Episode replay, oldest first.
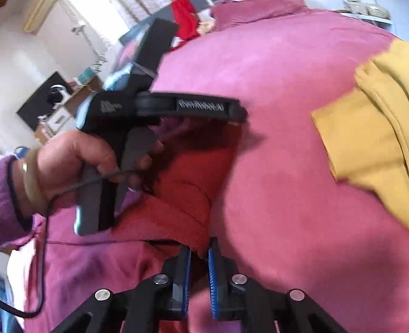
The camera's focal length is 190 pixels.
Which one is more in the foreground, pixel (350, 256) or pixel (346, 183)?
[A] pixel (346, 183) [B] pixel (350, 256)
B
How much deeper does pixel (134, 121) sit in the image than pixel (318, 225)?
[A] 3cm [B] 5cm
A
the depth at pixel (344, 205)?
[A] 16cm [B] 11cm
B
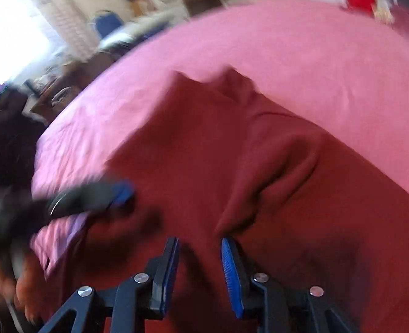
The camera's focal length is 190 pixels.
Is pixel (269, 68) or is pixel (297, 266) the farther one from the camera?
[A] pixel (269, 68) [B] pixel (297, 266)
A
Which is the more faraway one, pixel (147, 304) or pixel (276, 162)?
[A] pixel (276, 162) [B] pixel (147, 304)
A
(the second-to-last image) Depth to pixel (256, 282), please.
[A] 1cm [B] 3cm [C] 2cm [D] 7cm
D
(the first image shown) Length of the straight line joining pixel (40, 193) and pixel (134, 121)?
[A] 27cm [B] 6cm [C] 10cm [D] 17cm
C
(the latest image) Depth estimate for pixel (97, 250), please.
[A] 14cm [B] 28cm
A
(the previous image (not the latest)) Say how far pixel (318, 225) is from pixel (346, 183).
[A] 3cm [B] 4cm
B
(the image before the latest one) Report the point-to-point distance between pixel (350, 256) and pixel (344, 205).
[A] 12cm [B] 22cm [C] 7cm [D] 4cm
D
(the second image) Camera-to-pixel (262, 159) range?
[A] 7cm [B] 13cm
B
